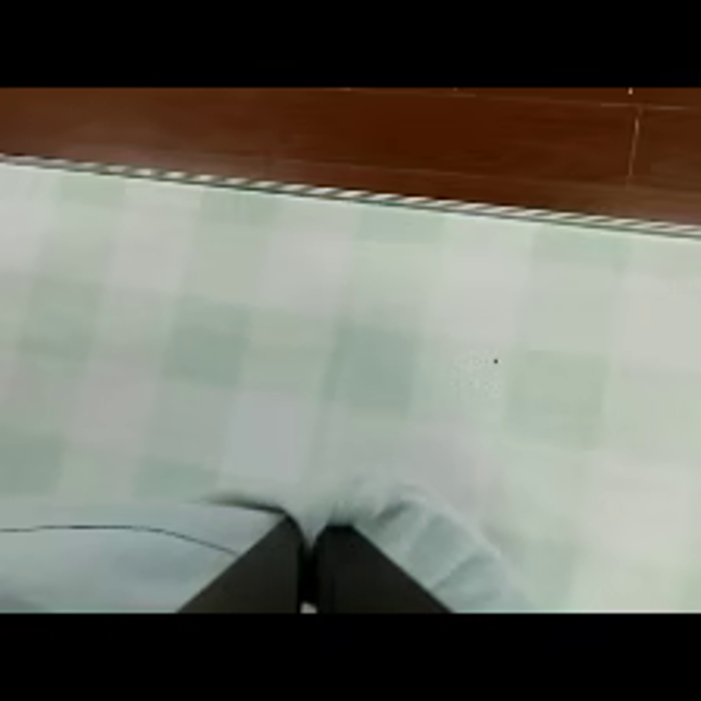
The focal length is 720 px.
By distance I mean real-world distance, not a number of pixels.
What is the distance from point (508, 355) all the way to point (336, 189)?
0.111 meters

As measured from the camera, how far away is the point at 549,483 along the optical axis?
11.37 inches

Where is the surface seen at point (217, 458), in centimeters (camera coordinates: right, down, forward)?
(-3.9, 3.1, 32.4)

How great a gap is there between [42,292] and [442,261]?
191mm

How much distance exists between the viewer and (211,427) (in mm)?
324

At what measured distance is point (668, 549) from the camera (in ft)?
0.916

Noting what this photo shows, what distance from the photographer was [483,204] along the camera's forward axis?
1.035ft

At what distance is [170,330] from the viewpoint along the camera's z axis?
332 mm

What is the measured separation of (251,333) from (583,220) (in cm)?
15.1

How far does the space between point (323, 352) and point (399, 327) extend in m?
0.034

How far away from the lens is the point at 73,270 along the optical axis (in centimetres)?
34.6

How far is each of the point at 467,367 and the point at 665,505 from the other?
93 millimetres

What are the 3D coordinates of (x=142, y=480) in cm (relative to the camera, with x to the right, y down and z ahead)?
(-7.5, 4.2, 33.1)

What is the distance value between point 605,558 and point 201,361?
189 millimetres

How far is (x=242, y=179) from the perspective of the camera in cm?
34.1

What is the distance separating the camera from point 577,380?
28.9 centimetres

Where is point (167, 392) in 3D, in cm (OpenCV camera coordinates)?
(-6.3, 0.2, 32.9)

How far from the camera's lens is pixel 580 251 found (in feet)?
0.968
